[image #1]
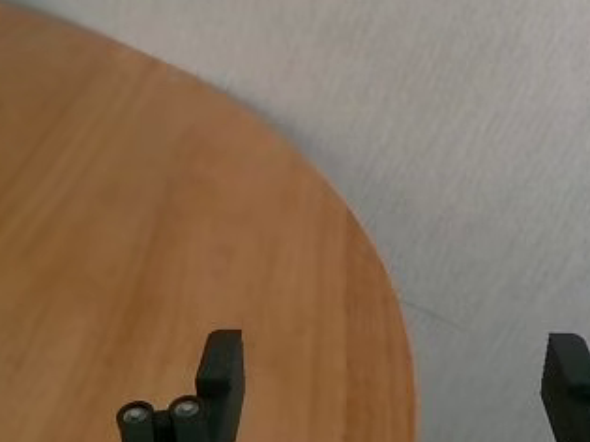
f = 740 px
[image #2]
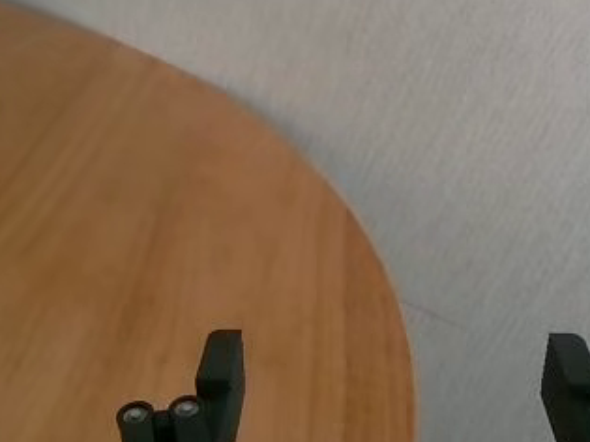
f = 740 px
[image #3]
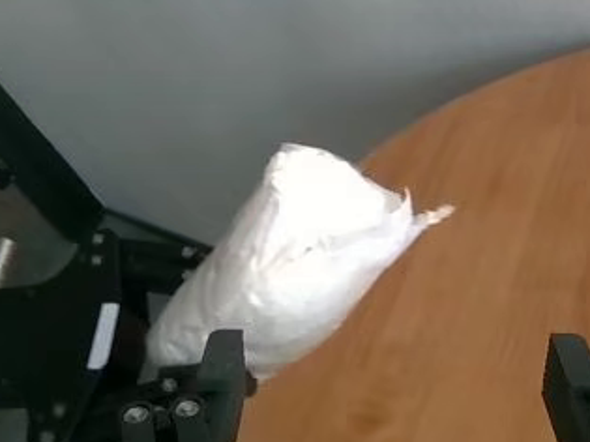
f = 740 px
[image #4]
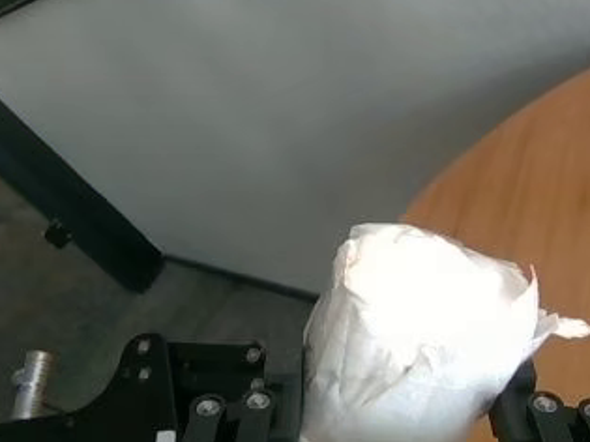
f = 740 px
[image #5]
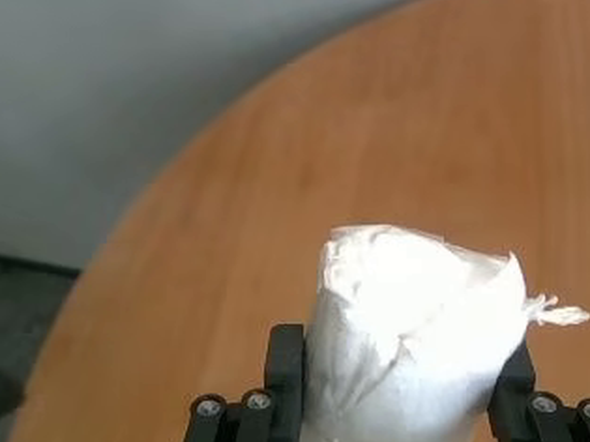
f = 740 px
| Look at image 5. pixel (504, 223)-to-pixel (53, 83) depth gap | 65.0 cm |
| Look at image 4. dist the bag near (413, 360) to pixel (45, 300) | 302.9 cm |
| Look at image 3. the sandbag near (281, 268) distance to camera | 22.1 cm |
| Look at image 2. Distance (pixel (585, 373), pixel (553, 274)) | 44.9 cm |
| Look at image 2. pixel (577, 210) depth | 54.6 cm |
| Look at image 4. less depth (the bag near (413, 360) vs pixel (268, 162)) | the bag near (413, 360) |
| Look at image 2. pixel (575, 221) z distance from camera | 55.0 cm |
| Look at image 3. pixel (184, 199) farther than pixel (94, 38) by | 43.1 cm |
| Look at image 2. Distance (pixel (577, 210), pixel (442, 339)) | 16.7 cm |
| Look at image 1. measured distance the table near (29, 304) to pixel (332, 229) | 19.2 cm |
